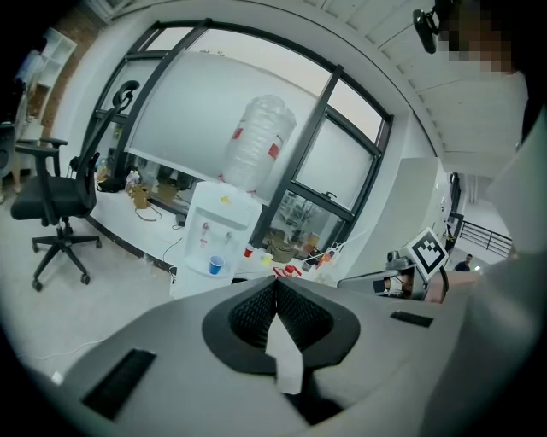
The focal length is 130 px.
Camera-to-point (322, 186) range? I need it in mm. Tell me briefly.
Answer: Depth: 1260mm.
nearer the camera? point (385, 160) or point (305, 111)
Tell me briefly.
Answer: Point (305, 111) sits closer.
Depth estimate for point (342, 125), please. I need it in mm. Tell me briefly.
Answer: 1083mm.
Work out how far point (375, 214) is from point (385, 160). I need it in mm. Tell me briefly.
Answer: Best guess: 710mm.
At what distance from the camera does point (375, 214) appear? I need it in mm. Tell me briefly.
Answer: I'd estimate 1142mm.
